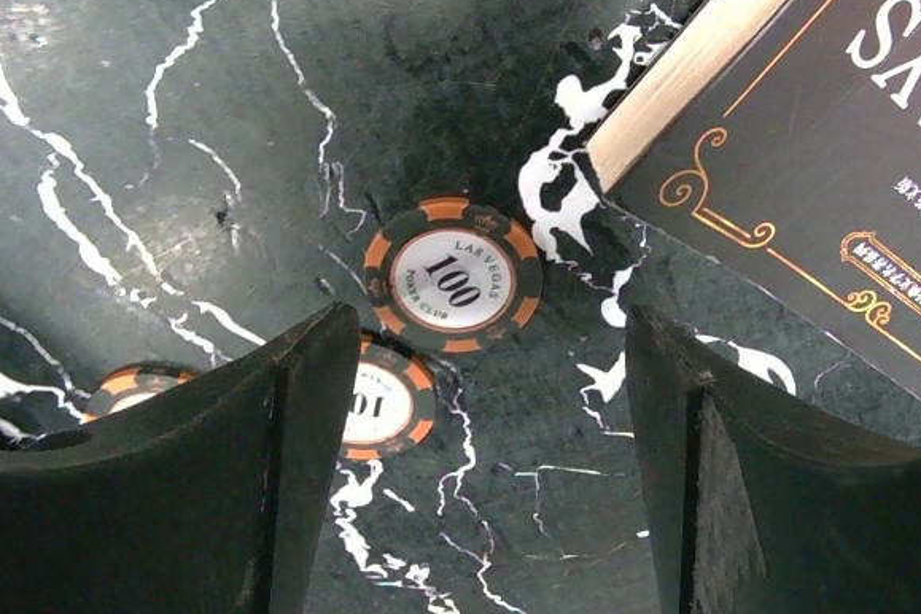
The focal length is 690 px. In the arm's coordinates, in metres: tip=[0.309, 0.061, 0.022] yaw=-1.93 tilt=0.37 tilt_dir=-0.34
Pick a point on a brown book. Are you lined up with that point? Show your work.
Brown book: at (902, 132)
Going straight down, the gripper lands at: (488, 293)
Error right in the picture: about 0.078 m
Error up in the picture: about 0.043 m
Picture right, in the arm's axes = (cos(yaw), sin(yaw)) = (cos(-1.93), sin(-1.93)) = (-0.352, -0.936)
Picture up, in the arm's axes = (-sin(yaw), cos(yaw)) = (0.936, -0.352)
Move = error right * picture right + error up * picture up = 0.078 * (-0.352, -0.936) + 0.043 * (0.936, -0.352) = (0.013, -0.088) m
Target = tip + move = (0.309, 0.061) + (0.013, -0.088) = (0.322, -0.027) m
Length of the move = sqrt(0.013^2 + (-0.088)^2) = 0.089 m
Lined up (within 0.02 m)? 0.089 >= 0.02, so no
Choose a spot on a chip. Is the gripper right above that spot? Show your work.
Chip: at (454, 260)
Going straight down, the gripper lands at: (488, 293)
Error right in the picture: about -0.008 m
Error up in the picture: about 0.009 m
Picture right, in the arm's axes = (cos(yaw), sin(yaw)) = (cos(-1.93), sin(-1.93)) = (-0.352, -0.936)
Picture up, in the arm's axes = (-sin(yaw), cos(yaw)) = (0.936, -0.352)
Move = error right * picture right + error up * picture up = -0.008 * (-0.352, -0.936) + 0.009 * (0.936, -0.352) = (0.011, 0.004) m
Target = tip + move = (0.309, 0.061) + (0.011, 0.004) = (0.320, 0.065) m
Length of the move = sqrt(0.011^2 + 0.004^2) = 0.012 m
Lined up (within 0.02 m)? 0.012 < 0.02, so yes
